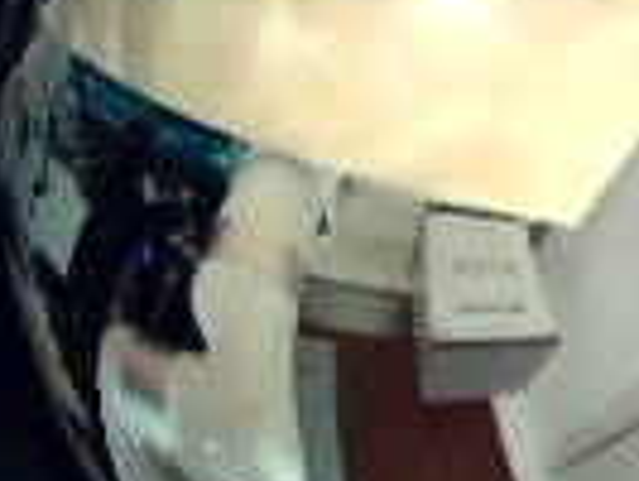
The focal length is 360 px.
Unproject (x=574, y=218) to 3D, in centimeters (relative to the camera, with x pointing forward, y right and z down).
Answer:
(37.2, 28.5, -1.4)

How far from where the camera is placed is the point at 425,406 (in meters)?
1.47

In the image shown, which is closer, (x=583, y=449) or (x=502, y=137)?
(x=502, y=137)

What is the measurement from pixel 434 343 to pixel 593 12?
1.00 meters

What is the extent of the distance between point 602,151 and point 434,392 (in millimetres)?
1208

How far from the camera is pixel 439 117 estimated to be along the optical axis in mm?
319

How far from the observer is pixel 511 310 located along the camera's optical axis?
3.573 feet

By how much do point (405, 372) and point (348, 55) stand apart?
149.2cm

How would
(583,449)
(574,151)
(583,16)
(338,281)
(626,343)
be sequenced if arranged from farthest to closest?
(338,281), (583,449), (626,343), (574,151), (583,16)

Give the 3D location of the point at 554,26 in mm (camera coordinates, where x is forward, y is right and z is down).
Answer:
(220, 161, -170)

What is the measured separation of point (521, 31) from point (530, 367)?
4.017 feet

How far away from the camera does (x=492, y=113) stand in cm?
29.8

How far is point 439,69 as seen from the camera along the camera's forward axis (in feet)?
0.94

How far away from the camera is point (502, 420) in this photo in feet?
4.45

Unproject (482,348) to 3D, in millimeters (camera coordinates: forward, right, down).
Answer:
(1050, 420, 326)

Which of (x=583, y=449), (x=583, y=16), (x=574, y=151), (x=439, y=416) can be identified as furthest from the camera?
(x=439, y=416)

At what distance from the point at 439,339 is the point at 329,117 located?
2.835 feet

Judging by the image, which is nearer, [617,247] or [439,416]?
[617,247]

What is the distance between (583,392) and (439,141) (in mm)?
1064

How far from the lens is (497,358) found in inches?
43.29

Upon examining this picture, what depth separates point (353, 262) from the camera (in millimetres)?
1806

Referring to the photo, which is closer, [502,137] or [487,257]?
[502,137]

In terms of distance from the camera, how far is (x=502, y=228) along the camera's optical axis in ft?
4.23
